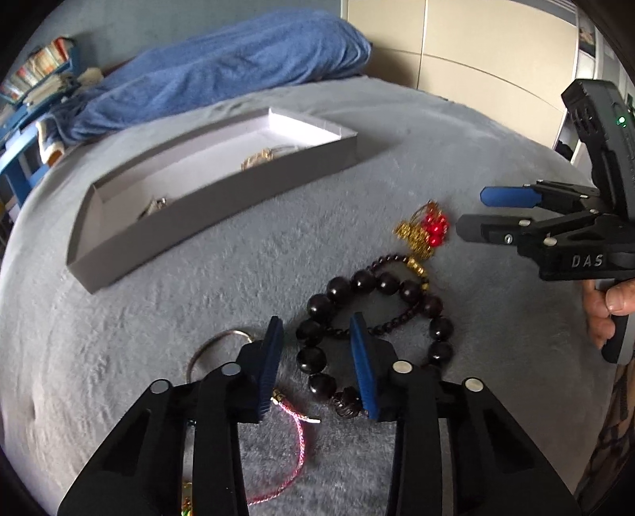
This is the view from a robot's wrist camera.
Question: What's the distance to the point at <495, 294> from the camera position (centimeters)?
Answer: about 13.8 cm

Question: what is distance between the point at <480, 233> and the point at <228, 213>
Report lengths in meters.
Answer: about 0.187 m

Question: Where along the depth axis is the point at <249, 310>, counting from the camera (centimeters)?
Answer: about 13.7 cm

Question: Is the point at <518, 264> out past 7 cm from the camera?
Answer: yes

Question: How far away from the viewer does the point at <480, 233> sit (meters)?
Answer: about 0.129 m

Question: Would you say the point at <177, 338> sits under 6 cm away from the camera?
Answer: no

